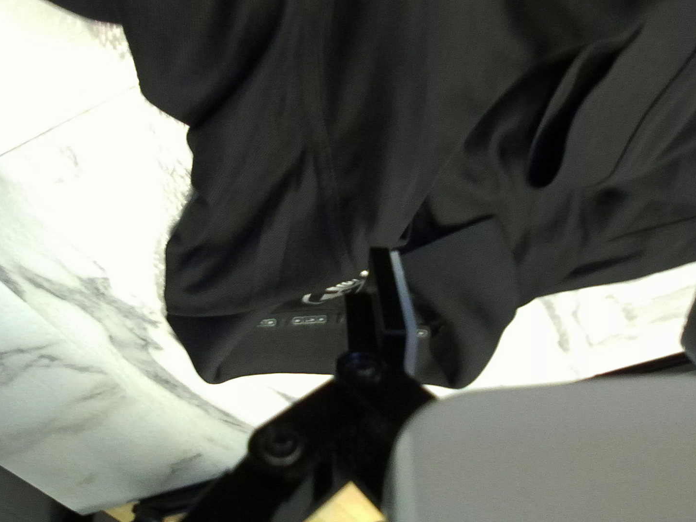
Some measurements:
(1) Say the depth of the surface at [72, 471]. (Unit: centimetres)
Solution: 42.6 cm
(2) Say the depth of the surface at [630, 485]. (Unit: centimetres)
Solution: 6.4 cm
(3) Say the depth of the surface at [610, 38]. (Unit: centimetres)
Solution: 22.4 cm
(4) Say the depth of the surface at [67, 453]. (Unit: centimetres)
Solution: 41.1 cm
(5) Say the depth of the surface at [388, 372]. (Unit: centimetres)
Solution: 10.1 cm
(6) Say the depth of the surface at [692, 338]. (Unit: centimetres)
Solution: 14.8 cm
